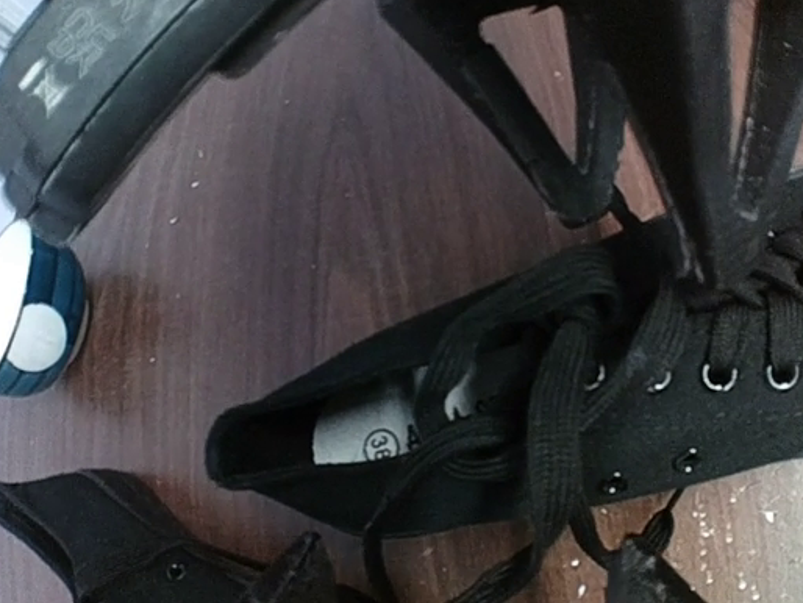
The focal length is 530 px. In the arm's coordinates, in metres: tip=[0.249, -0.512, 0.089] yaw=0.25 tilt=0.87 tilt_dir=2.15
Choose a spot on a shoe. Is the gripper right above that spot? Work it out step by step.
Shoe: at (581, 383)
Where the gripper would land: (551, 533)
Gap right in the picture: about 0.022 m
Gap up in the picture: about 0.036 m
Picture right, in the arm's axes = (cos(yaw), sin(yaw)) = (cos(0.25), sin(0.25)) = (0.969, 0.247)
Picture up, in the arm's axes = (-sin(yaw), cos(yaw)) = (-0.247, 0.969)
Move = gap right * picture right + gap up * picture up = 0.022 * (0.969, 0.247) + 0.036 * (-0.247, 0.969) = (0.012, 0.040) m
New position = tip + move = (0.249, -0.512) + (0.012, 0.040) = (0.261, -0.472) m
Length of the move = sqrt(0.012^2 + 0.040^2) = 0.042 m
Lined up (within 0.02 m)? 0.042 >= 0.02, so no
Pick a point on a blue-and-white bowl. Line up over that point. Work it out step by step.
Blue-and-white bowl: at (30, 313)
Where the gripper would land: (551, 533)
Gap right in the picture: about -0.264 m
Gap up in the picture: about 0.084 m
Picture right, in the arm's axes = (cos(yaw), sin(yaw)) = (cos(0.25), sin(0.25)) = (0.969, 0.247)
Picture up, in the arm's axes = (-sin(yaw), cos(yaw)) = (-0.247, 0.969)
Move = gap right * picture right + gap up * picture up = -0.264 * (0.969, 0.247) + 0.084 * (-0.247, 0.969) = (-0.277, 0.016) m
New position = tip + move = (0.249, -0.512) + (-0.277, 0.016) = (-0.028, -0.496) m
Length of the move = sqrt((-0.277)^2 + 0.016^2) = 0.277 m
Lined up before moving (within 0.02 m)? 0.277 >= 0.02, so no
